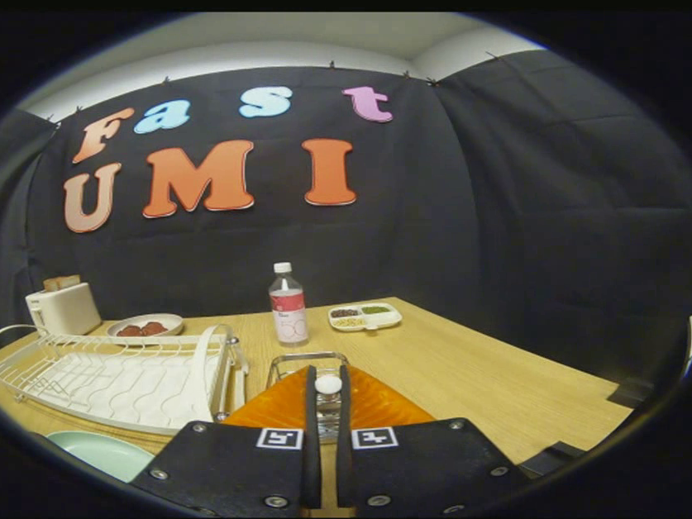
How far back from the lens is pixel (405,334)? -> 0.497 metres
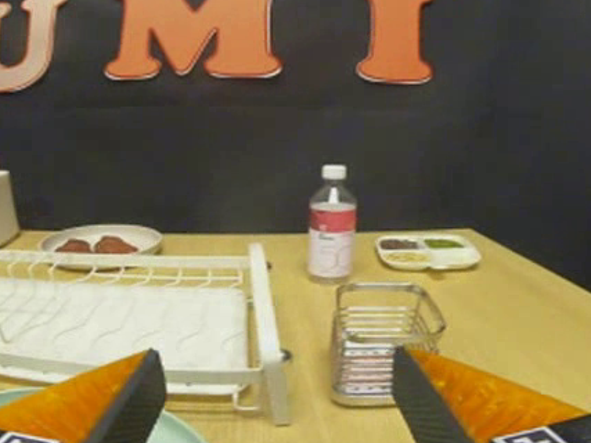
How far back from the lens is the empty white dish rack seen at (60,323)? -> 0.433 metres
